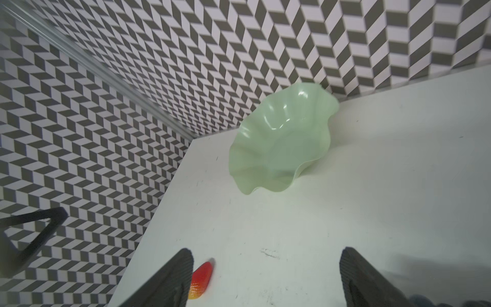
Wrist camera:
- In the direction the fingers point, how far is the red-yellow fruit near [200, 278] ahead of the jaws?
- 4.7 inches
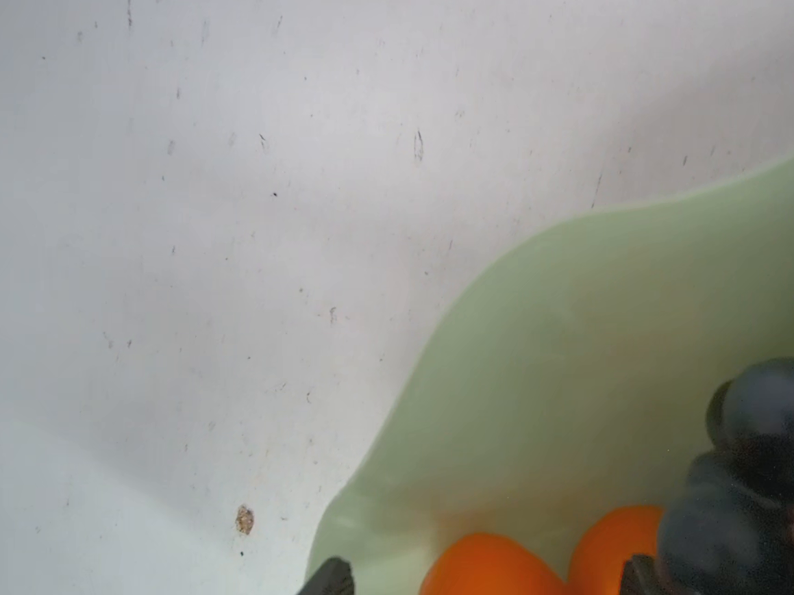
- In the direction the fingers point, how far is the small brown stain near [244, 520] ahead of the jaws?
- 2.8 inches
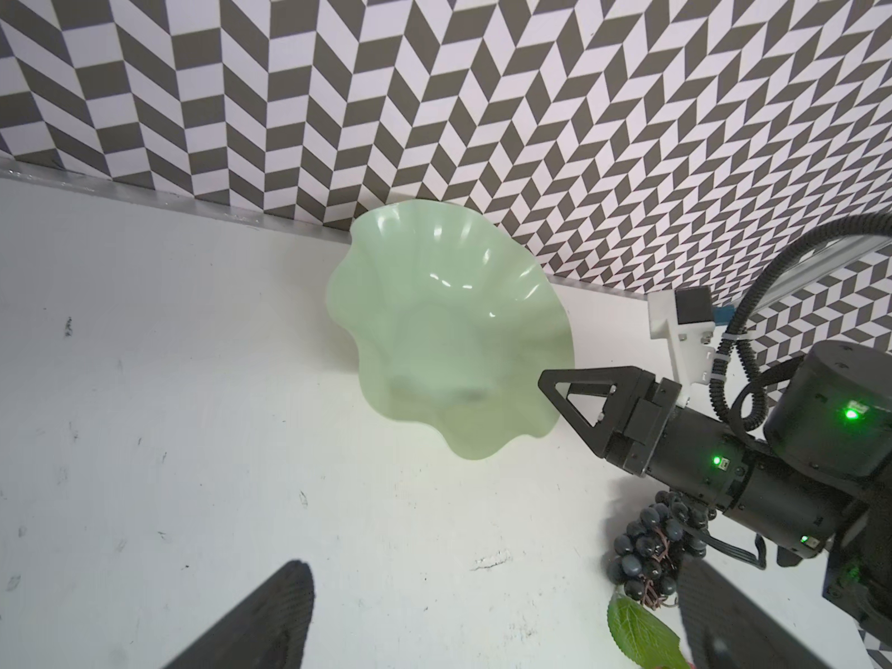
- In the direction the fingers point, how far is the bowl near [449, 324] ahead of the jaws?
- 11.2 inches
